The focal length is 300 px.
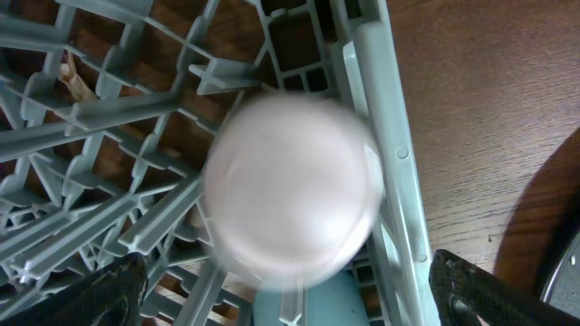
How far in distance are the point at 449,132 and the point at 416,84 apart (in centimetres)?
3.9

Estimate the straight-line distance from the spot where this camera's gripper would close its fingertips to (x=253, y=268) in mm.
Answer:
13

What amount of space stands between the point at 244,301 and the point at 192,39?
0.610 ft

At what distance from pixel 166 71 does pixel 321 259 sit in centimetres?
15.8

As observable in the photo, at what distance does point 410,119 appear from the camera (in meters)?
0.189

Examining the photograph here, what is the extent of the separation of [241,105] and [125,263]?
0.402 ft

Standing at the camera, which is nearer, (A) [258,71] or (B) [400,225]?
(B) [400,225]

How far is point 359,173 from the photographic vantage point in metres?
0.093

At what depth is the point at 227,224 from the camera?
0.096 m

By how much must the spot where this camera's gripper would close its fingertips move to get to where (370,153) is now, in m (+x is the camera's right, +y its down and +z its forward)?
(0.027, -0.037, 0.000)

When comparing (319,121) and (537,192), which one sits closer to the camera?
(319,121)

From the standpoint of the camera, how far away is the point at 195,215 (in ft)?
0.688

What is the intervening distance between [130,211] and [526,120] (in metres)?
0.263

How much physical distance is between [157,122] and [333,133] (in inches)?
5.41

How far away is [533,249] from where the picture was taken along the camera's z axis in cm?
20.9

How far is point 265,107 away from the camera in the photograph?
0.095m

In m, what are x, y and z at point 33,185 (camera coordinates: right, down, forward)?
(-0.187, 0.016, 0.212)

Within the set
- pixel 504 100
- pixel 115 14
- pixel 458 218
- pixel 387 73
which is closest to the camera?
pixel 387 73

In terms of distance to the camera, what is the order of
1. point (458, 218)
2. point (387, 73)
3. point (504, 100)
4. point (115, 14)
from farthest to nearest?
1. point (458, 218)
2. point (504, 100)
3. point (115, 14)
4. point (387, 73)

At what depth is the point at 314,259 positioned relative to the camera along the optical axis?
0.322 feet

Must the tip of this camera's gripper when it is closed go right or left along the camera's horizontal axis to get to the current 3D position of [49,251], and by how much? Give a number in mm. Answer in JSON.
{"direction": "left", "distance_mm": 112}

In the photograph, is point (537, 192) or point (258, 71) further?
point (537, 192)

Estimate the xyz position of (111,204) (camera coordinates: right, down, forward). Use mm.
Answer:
(-112, 25, 182)

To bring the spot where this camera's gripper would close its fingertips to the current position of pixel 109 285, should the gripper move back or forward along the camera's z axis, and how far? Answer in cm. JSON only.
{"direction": "back", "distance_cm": 1.9}

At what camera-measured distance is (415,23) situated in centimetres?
17.3

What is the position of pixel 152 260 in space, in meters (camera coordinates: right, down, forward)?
(-0.099, 0.069, 0.210)

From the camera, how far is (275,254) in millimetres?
98
